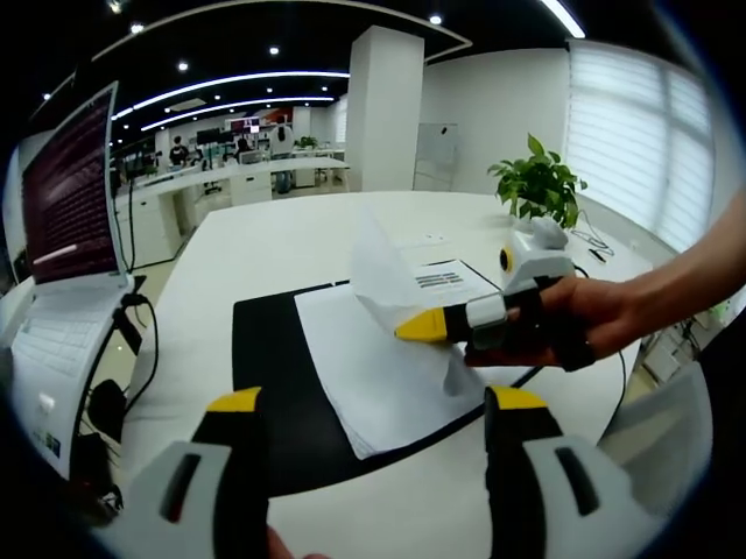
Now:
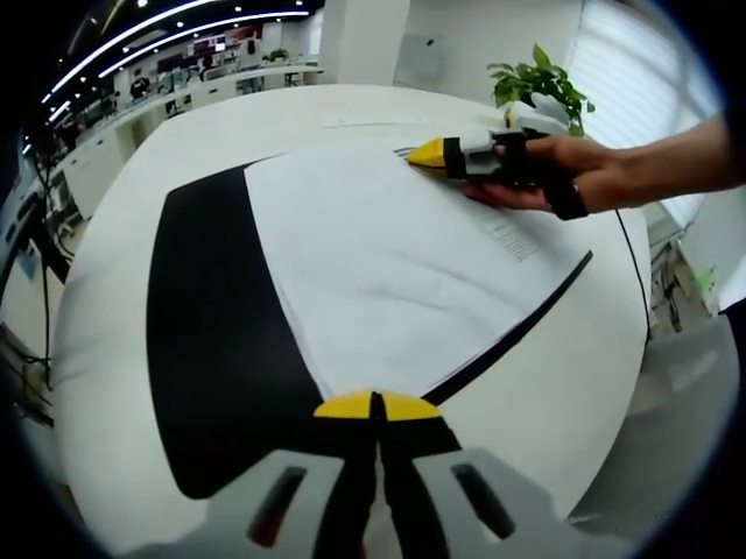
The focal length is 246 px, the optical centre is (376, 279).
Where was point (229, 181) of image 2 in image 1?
[283, 306]
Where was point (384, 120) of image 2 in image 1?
[399, 244]
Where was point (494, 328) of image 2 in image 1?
[454, 417]
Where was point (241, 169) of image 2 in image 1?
[292, 295]
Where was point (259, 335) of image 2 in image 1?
[313, 416]
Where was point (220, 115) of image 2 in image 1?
[264, 224]
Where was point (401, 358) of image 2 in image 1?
[393, 431]
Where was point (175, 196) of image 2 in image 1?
[240, 308]
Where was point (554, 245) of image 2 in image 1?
hidden
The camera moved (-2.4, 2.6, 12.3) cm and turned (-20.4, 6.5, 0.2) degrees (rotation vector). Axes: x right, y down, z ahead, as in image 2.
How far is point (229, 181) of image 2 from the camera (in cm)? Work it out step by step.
Match in image 1: (283, 306)
Lens distortion: too large to triangulate
Estimated depth: about 23.2 cm
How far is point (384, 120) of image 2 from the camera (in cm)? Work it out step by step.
Match in image 1: (399, 244)
Lens distortion: too large to triangulate
Estimated depth: about 42.3 cm
